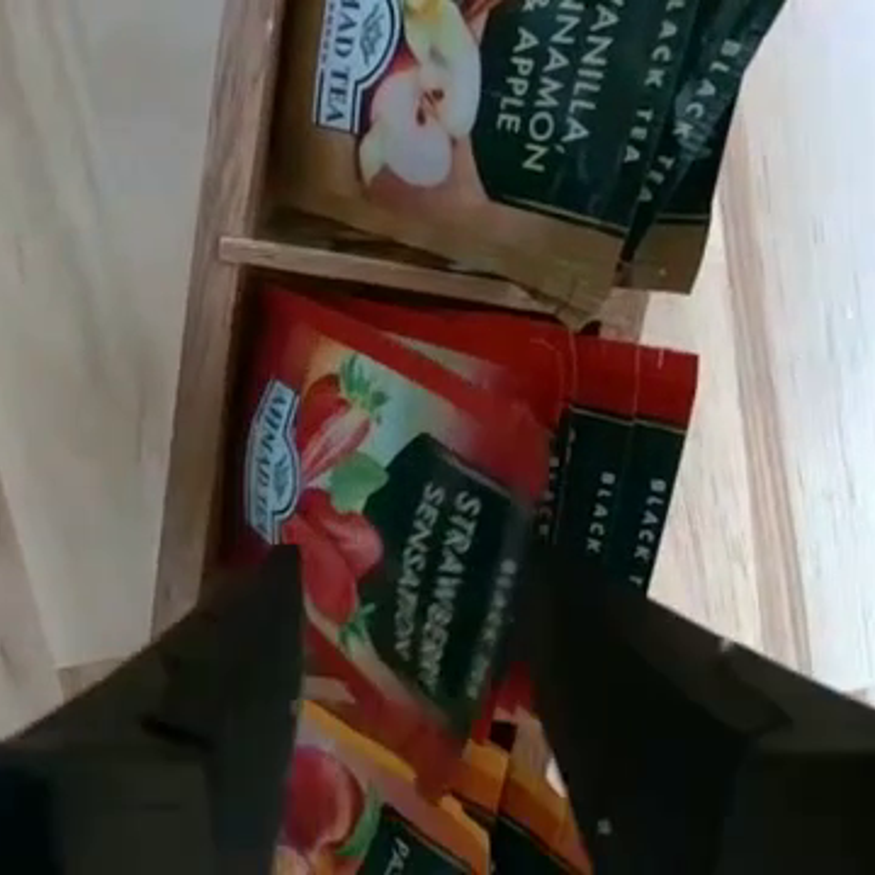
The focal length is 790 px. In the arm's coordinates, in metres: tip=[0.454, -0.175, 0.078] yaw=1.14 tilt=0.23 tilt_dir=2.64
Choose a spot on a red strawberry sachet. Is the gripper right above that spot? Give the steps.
Red strawberry sachet: at (394, 526)
Going straight down, the gripper lands at: (410, 530)
Error right in the image ≈ -0.003 m
Error up in the image ≈ 0.001 m
Image right, in the arm's axes = (cos(yaw), sin(yaw)) = (cos(1.14), sin(1.14)) = (0.418, 0.909)
Image up, in the arm's axes = (-sin(yaw), cos(yaw)) = (-0.909, 0.418)
Move = error right × image right + error up × image up = -0.003 × (0.418, 0.909) + 0.001 × (-0.909, 0.418) = (-0.002, -0.002) m
Target = tip + move = (0.454, -0.175) + (-0.002, -0.002) = (0.452, -0.177) m
Distance to move = √((-0.002)² + (-0.002)²) = 0.003 m
Lined up (within 0.02 m)? 0.003 < 0.02, so yes
